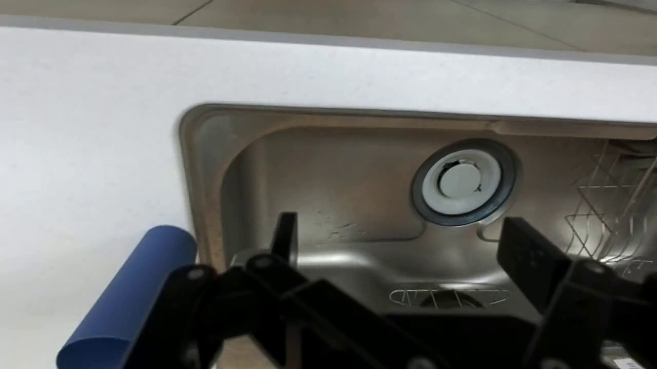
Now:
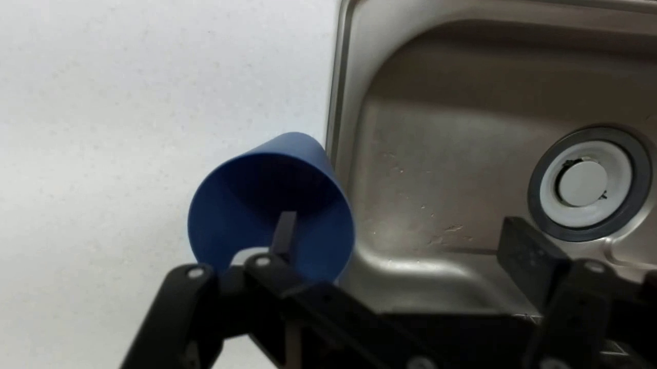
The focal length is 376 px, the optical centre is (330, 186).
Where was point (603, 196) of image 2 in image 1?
[478, 188]
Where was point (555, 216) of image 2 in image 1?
[436, 206]
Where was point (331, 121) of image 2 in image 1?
[193, 212]
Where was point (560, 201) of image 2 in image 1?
[442, 195]
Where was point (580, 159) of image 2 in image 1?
[457, 161]
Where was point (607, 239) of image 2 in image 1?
[481, 222]
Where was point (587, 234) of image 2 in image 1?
[465, 219]
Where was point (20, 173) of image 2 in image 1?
out of view
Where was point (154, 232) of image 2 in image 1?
[69, 294]
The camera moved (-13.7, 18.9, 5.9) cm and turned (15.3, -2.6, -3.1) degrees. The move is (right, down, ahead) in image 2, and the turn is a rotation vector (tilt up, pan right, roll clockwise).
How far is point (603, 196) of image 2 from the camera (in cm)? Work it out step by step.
Same point in image 1: (478, 188)
Lens distortion: small
Without the rotation = (478, 188) rotated by (-15.3, 2.6, 3.1) degrees = (502, 301)
Disparity in y = 301 - 196 = 105 px
Pixels from centre = 301 - 186 = 115 px
Depth = (focal length * move down - pixels from centre * move ahead) / disparity = (376 * 18.9 - 115 * 5.9) / 105 = (7106.4 - 678.5) / 105 = 6427.9 / 105 = 61.2 cm
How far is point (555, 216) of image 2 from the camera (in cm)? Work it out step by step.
Same point in image 1: (436, 206)
Lens distortion: small
Without the rotation = (436, 206) rotated by (-15.3, 2.6, 3.1) degrees = (457, 318)
Disparity in y = 318 - 216 = 102 px
Pixels from centre = 318 - 186 = 132 px
Depth = (focal length * move down - pixels from centre * move ahead) / disparity = (376 * 18.9 - 132 * 5.9) / 102 = (7106.4 - 778.8) / 102 = 6327.6 / 102 = 62.0 cm
